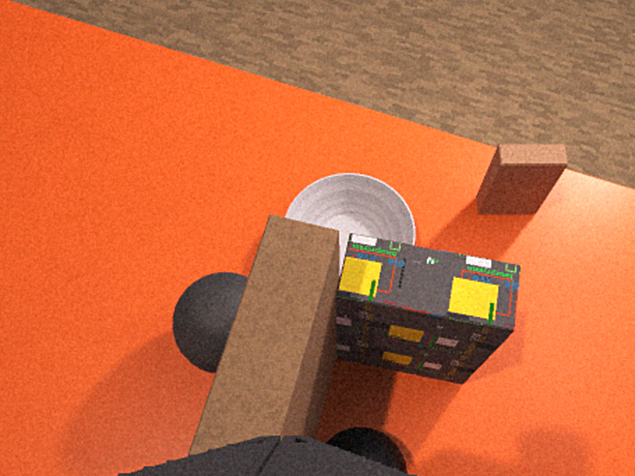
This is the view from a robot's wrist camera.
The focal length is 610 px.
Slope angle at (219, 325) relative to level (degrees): 21
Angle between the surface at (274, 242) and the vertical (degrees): 90
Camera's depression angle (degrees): 65
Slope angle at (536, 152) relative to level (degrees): 1
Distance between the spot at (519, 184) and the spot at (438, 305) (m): 0.166
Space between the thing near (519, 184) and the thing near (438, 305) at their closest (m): 0.097
